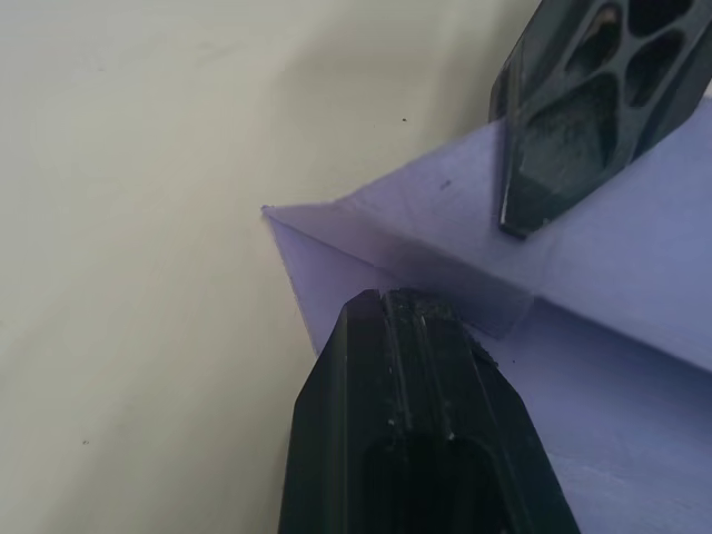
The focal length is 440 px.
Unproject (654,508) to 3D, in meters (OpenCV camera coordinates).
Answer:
(0.053, 0.043, 0.076)

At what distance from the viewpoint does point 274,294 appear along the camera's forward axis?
10.1cm

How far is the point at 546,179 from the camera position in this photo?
0.234 feet

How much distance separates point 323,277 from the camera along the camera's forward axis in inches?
3.68

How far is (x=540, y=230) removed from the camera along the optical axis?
7.6cm

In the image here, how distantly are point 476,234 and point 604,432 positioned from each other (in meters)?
0.04

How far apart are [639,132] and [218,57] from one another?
0.12 metres

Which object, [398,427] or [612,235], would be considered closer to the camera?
[398,427]

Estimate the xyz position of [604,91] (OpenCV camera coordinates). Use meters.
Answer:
(0.042, -0.029, 0.073)

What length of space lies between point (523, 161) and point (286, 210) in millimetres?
52

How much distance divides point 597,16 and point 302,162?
0.237 feet

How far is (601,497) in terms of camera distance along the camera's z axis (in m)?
0.08

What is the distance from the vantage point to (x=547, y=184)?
71mm

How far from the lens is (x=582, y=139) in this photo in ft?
0.25

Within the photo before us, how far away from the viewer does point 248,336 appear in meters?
0.10

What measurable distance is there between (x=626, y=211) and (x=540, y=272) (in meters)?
0.02

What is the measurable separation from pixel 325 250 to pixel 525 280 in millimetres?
41

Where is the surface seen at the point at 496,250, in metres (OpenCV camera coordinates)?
(0.024, -0.003, 0.076)

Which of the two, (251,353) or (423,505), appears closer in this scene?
(423,505)

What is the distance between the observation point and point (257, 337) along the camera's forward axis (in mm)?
96

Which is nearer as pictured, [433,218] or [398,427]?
[398,427]
